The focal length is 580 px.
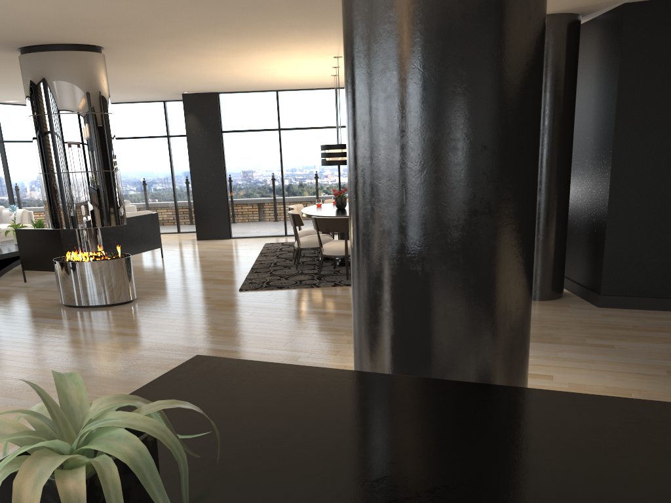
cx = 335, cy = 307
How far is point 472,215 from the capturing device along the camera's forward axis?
7.42 feet

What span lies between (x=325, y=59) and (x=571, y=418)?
722 centimetres

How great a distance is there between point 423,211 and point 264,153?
939 centimetres

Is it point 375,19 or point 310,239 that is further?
point 310,239

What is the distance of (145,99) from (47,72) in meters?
6.06

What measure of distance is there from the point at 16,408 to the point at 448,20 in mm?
3584

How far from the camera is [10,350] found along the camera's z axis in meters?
5.12

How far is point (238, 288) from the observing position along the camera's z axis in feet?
23.5

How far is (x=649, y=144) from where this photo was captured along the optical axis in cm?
521

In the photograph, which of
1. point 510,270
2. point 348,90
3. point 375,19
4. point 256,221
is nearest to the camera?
point 375,19

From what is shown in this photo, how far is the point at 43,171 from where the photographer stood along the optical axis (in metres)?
6.17

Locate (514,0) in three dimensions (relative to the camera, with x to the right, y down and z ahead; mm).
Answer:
(660, -1130, 2130)

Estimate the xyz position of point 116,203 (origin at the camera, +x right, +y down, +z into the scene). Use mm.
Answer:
(-2398, -1134, 6330)

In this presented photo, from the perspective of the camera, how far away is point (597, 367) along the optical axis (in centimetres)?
421

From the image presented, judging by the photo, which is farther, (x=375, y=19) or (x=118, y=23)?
(x=118, y=23)

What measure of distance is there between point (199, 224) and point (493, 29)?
32.0 ft

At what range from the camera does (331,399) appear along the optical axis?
4.12 feet

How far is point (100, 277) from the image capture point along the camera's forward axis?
21.0 feet

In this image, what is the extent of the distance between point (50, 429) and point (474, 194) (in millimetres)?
1825

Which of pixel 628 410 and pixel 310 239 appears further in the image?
pixel 310 239

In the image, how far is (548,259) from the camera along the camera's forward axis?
5912mm

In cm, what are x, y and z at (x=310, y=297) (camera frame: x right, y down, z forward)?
(-28, -10, 656)

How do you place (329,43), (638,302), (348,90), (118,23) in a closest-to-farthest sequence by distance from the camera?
(348,90), (118,23), (638,302), (329,43)
